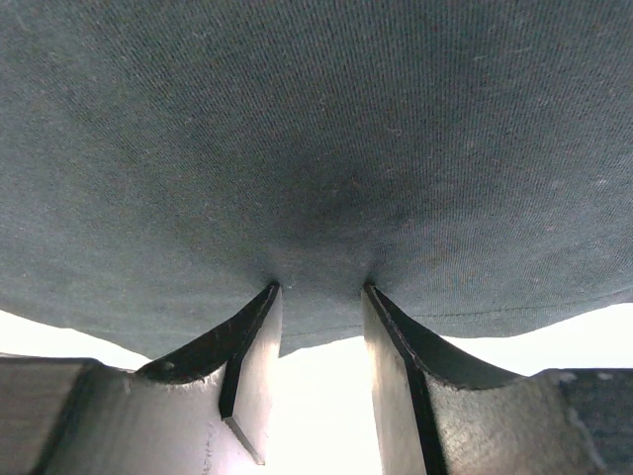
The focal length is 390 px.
Under 4.1 cm from the camera, the point at (x=398, y=101)? True or false?
False.
Is the point at (x=384, y=375) nearer than 7 cm to the camera or not? True or false?
False.
Report the depth value at the point at (x=283, y=203). [cm] A rough figure will do. Tell me briefly.
It's roughly 10 cm from the lens.
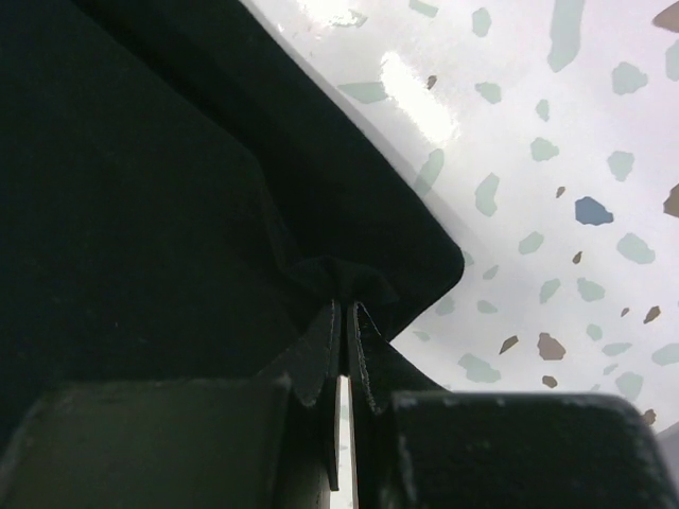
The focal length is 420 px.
Under 40 cm from the camera, the point at (x=644, y=101)? True or false?
True.
Is the point at (x=56, y=227) nearer than 10 cm to the camera or not? True or false?
False.
Report the depth value at the point at (x=575, y=162). [cm] A rough figure will do. Tell me briefly.
It's roughly 17 cm from the lens.
